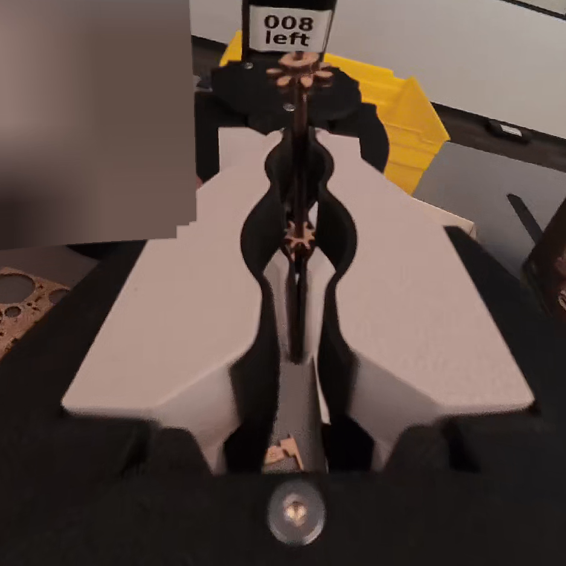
Along the camera's viewing axis, point (4, 316) is 0.37 m out.
The estimated depth of the rod seen at (297, 296) from the camera is 0.15 m.
A string stretched from point (4, 316) to the rod seen at (297, 296) would measure 0.30 m.
In camera coordinates, point (397, 65) has a depth of 2.78 m.
Along the camera's viewing axis, point (255, 459) is 0.35 m out.
The range from the camera to point (447, 217) is 0.56 m.
The actual distance between point (96, 333) and point (252, 179) is close to 0.05 m.
